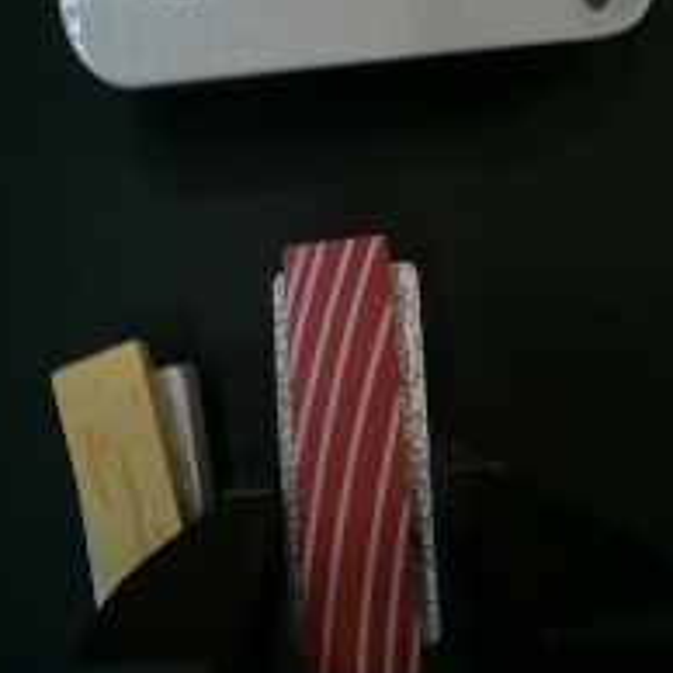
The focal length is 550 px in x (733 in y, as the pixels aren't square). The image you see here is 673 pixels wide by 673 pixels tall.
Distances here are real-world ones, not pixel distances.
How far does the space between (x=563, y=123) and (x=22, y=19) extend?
17.4 cm

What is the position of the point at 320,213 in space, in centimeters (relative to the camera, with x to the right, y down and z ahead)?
(-0.5, -2.9, 17.7)

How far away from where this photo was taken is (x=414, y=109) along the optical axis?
0.178 meters

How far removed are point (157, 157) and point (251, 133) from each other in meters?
0.030

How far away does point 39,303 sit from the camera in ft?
0.572

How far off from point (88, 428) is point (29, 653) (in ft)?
0.230

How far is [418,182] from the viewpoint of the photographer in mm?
178

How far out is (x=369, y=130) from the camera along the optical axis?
0.178 meters

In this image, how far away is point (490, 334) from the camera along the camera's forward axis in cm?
17.9

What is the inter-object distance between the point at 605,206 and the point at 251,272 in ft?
0.385

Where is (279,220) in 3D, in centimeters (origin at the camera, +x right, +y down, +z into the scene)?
(-1.8, -2.8, 17.7)

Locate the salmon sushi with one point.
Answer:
(352, 459)

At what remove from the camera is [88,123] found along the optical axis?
176mm

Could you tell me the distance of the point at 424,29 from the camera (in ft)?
0.512

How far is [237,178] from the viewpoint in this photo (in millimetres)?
177
